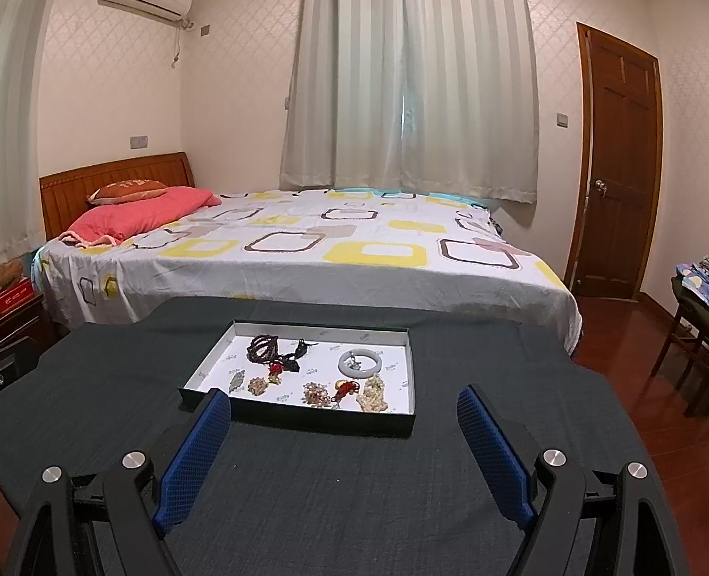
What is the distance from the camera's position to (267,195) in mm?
2051

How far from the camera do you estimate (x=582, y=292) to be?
2015 mm

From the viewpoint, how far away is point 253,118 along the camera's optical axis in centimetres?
200.4

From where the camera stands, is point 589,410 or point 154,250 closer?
point 589,410

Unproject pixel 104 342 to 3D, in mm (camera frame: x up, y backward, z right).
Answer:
(-110, -544, -536)

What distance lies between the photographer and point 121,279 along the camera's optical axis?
87.4 centimetres

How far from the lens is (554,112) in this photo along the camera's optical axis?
1.624m

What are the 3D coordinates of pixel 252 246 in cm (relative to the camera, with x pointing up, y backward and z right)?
(12.7, -94.3, -30.4)

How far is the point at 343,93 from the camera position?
1.768m

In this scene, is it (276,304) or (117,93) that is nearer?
(276,304)

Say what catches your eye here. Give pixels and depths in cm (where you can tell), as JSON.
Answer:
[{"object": "smooth pale bangle", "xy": [360, 363]}, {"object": "shallow rectangular tray", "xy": [304, 420], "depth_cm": 38.5}]

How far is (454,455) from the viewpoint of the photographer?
0.345m

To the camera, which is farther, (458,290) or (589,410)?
(458,290)

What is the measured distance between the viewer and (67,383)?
0.409 m

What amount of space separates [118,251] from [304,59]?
164.1 cm

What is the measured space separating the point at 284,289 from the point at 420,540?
0.631 metres

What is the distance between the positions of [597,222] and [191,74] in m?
3.166

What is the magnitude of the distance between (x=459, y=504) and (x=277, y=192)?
6.920ft
